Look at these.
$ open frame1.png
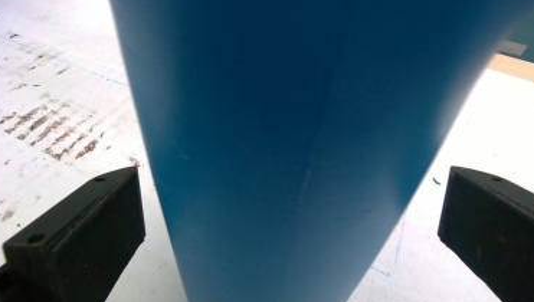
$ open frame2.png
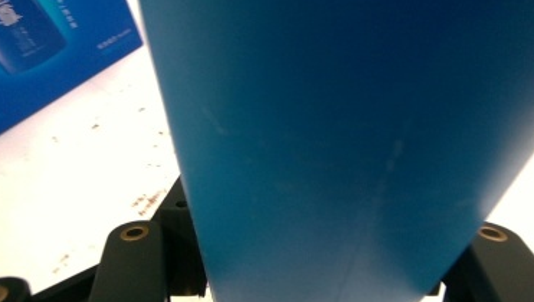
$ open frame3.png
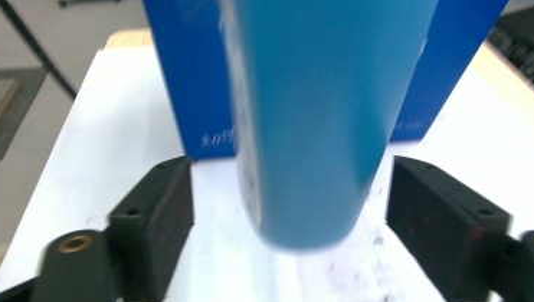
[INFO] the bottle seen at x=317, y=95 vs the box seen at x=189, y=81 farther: The box
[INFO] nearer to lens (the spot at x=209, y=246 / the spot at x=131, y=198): The spot at x=131, y=198
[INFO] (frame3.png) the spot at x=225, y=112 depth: 10.4 inches
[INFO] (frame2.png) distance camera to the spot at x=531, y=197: 9.5 inches
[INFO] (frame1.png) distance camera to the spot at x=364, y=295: 5.9 inches
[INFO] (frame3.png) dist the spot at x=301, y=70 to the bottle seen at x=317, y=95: 0.3 inches
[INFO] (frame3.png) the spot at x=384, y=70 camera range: 3.1 inches
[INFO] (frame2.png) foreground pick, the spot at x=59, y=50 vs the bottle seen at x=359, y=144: The bottle seen at x=359, y=144
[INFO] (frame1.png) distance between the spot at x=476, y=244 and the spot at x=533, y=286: 0.6 inches
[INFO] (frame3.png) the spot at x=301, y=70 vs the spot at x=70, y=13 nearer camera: The spot at x=301, y=70
